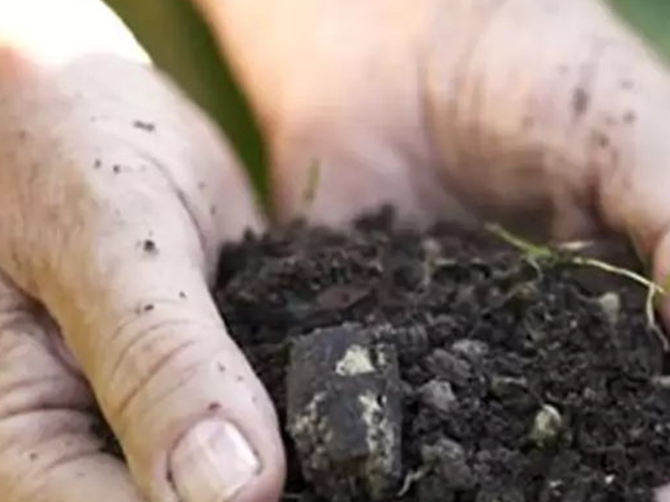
(1) Which object, point (293, 43) or the woody bark piece @ (346, 411), has more distance to the camera?
Solution: Point (293, 43).
(2) is the camera less than 1000 millimeters away from point (97, 477)
Solution: Yes.
(3) Range to point (658, 151)?
Solution: Approx. 503 millimeters.
(4) What distance separates point (656, 434) from the camera?
Solution: Approx. 455 millimeters.
(5) Based on this photo, what's the distance between point (293, 43) and the woody bark piece @ (346, 411)?
Solution: Approx. 186 millimeters.
(6) Could you tell me how far apart point (658, 151) and point (656, 434) really are?
Solution: Approx. 74 millimeters.
